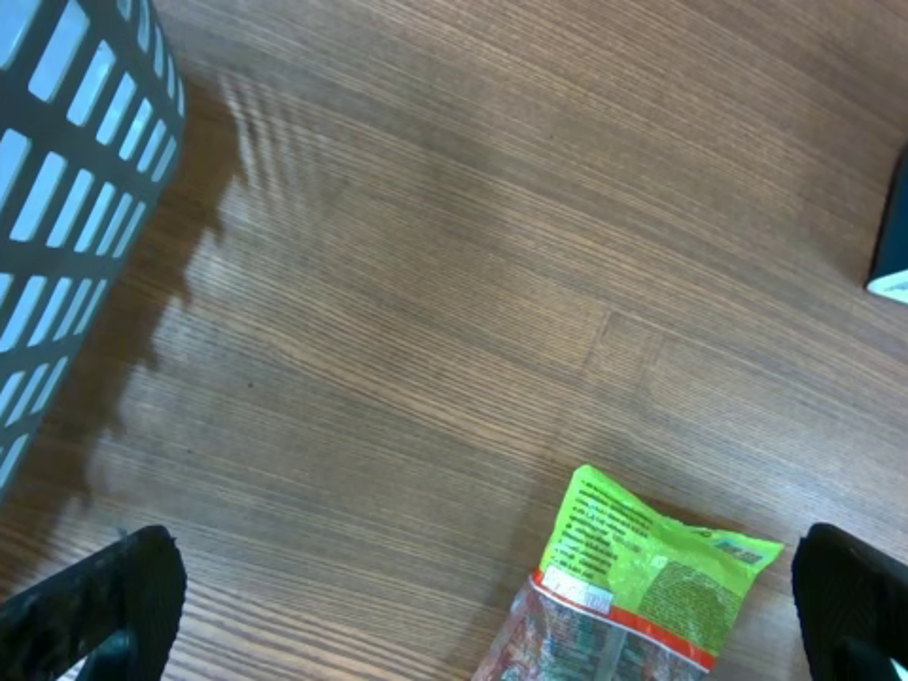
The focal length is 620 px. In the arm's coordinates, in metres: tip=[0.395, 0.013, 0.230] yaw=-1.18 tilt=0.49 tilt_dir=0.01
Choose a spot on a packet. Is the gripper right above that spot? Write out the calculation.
Packet: at (627, 604)
Going straight down, the gripper lands at: (402, 402)
Gap right in the image ≈ 0.122 m
Gap up in the image ≈ -0.110 m
Image right, in the arm's axes = (cos(yaw), sin(yaw)) = (cos(-1.18), sin(-1.18)) = (0.381, -0.925)
Image up, in the arm's axes = (-sin(yaw), cos(yaw)) = (0.925, 0.381)
Move = gap right × image right + gap up × image up = 0.122 × (0.381, -0.925) + (-0.110) × (0.925, 0.381) = (-0.055, -0.155) m
New position = tip + move = (0.395, 0.013) + (-0.055, -0.155) = (0.340, -0.142) m
Length of the move = √((-0.055)² + (-0.155)²) = 0.164 m
Lined up (within 0.02 m)? 0.164 ≥ 0.02, so no
